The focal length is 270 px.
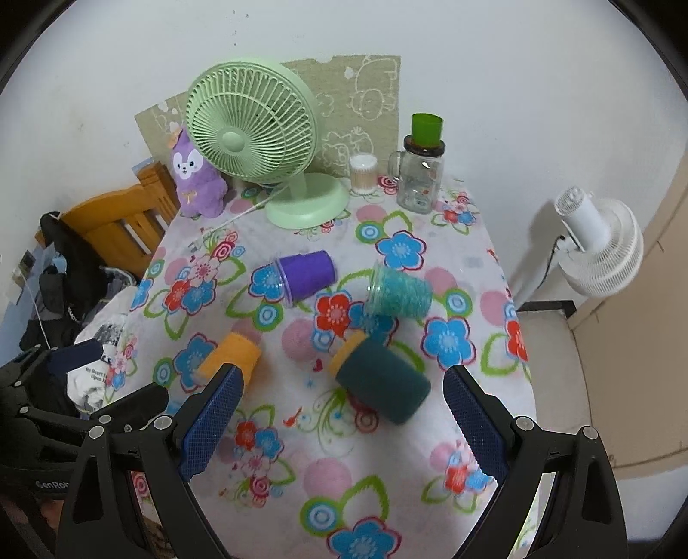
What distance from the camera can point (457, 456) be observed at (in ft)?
0.839

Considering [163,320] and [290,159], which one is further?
[163,320]

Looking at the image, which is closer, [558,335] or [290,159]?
[290,159]

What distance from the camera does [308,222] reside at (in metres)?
0.478

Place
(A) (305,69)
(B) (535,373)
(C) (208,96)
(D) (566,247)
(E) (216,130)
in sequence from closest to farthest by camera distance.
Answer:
(C) (208,96) → (E) (216,130) → (A) (305,69) → (D) (566,247) → (B) (535,373)

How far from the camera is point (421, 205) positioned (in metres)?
0.457

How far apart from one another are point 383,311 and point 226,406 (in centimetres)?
26.3

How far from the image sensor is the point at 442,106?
1.343 feet

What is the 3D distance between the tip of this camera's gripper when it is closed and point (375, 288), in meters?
0.199

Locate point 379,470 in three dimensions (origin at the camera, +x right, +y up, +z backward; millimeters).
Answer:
(44, -208, -259)

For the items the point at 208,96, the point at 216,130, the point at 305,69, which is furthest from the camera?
the point at 305,69

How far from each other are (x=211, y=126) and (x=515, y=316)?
519 mm

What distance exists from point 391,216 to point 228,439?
1.506 ft

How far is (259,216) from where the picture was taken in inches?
20.28

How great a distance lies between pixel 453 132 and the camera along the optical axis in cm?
45.5

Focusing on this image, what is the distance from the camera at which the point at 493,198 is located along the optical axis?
586 millimetres

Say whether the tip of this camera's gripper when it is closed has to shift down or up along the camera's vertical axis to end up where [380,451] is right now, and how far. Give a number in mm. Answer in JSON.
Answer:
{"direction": "down", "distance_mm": 151}

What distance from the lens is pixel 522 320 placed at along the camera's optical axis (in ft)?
3.622

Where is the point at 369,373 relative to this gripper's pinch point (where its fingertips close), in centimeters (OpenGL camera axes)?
(2.8, -4.9, -14.7)

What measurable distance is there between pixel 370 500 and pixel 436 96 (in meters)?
0.669

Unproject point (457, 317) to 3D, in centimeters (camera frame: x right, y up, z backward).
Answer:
(16.8, -3.5, -35.8)

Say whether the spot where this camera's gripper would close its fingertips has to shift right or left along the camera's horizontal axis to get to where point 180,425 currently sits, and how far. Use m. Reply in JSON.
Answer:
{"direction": "left", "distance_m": 0.054}

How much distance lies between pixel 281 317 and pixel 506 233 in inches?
27.67

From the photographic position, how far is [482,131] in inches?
17.31

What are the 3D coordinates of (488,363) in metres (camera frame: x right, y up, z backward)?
(0.202, -0.095, -0.316)

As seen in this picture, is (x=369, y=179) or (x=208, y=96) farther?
(x=369, y=179)

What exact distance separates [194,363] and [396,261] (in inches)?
14.20
